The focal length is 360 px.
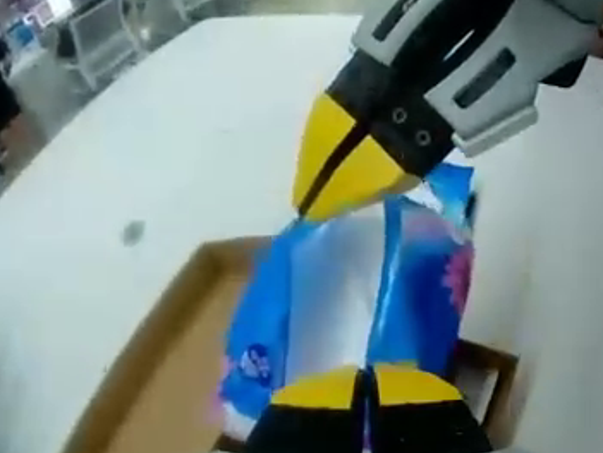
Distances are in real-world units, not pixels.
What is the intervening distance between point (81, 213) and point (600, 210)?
0.762m

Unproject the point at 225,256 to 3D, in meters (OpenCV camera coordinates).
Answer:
(-0.077, 0.030, 0.362)

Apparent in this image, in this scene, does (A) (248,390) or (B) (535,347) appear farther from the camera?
(B) (535,347)

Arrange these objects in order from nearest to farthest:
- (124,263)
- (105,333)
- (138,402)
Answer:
(138,402) → (105,333) → (124,263)

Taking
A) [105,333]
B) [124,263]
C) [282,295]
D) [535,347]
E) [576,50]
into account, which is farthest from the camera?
[124,263]

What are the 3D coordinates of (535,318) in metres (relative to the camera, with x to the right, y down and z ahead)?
(0.211, 0.090, 0.278)

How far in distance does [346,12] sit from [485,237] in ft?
10.067

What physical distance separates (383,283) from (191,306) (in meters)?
0.273

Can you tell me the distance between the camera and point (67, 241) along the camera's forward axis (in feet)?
1.683

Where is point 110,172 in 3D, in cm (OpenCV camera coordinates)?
(-35.3, -9.1, 59.4)

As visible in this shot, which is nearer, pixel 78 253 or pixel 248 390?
pixel 248 390

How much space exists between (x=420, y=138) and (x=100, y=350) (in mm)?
428

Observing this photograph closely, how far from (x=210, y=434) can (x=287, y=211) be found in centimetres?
26.2

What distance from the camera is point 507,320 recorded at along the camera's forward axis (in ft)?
0.938

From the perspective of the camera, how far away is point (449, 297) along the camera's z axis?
0.462ft

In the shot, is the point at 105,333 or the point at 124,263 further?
the point at 124,263

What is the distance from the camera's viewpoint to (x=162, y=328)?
13.19 inches

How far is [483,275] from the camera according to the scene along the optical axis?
1.050 feet

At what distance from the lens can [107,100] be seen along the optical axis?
82.4 centimetres

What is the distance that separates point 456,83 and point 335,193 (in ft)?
0.196

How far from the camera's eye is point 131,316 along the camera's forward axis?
394 millimetres

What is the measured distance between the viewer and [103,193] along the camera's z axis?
56.1cm

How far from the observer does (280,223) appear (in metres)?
0.423
